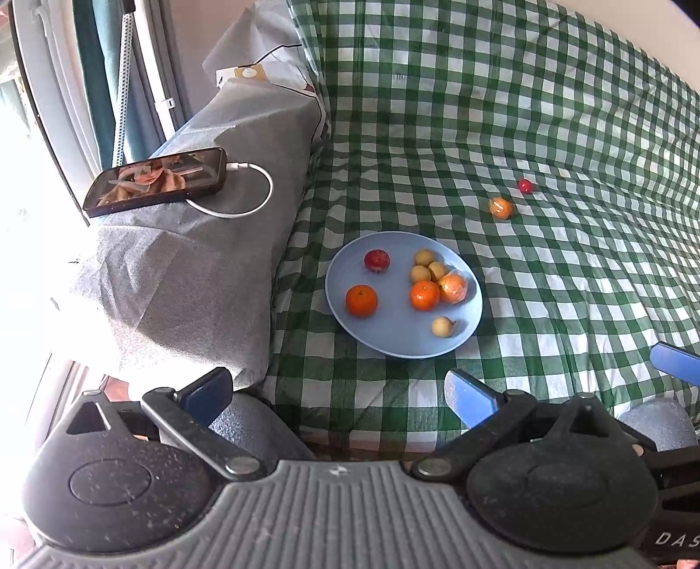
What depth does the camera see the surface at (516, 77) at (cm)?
52.1 cm
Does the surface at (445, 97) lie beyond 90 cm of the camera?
no
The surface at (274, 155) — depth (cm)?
37.8 cm
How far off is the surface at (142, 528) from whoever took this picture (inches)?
1.4 in
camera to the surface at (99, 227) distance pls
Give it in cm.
24.0 cm
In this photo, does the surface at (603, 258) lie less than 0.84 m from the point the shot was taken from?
yes
